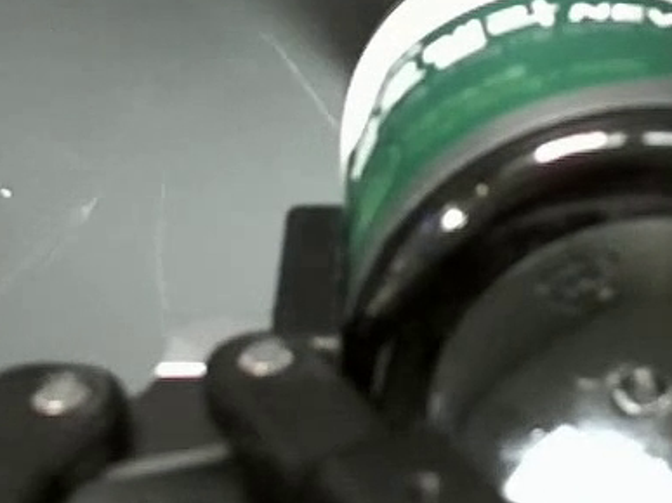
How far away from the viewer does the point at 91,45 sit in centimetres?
25.4

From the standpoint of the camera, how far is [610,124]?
12.7cm

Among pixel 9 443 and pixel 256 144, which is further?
pixel 256 144

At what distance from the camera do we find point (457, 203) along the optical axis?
5.05 inches

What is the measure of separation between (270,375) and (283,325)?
0.01 meters

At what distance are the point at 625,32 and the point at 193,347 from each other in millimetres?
157

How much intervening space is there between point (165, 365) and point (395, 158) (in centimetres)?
14.1

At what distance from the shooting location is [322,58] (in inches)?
10.04

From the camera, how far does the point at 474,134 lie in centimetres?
13.5

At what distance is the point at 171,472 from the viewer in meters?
0.12

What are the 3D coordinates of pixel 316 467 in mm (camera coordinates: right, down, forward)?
(-1, 17, 102)

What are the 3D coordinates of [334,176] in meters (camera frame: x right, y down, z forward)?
(0.000, -0.016, 0.266)

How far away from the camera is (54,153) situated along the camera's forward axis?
0.27 meters

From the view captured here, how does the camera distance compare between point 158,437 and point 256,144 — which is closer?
point 158,437

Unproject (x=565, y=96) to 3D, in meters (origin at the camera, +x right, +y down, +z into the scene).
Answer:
(0.024, -0.017, 0.134)

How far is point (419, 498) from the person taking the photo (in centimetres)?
9.5

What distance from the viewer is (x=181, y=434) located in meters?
0.12

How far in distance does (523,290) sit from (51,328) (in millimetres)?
177

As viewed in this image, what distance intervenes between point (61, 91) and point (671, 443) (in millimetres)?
163

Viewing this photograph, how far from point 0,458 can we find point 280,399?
0.03 meters
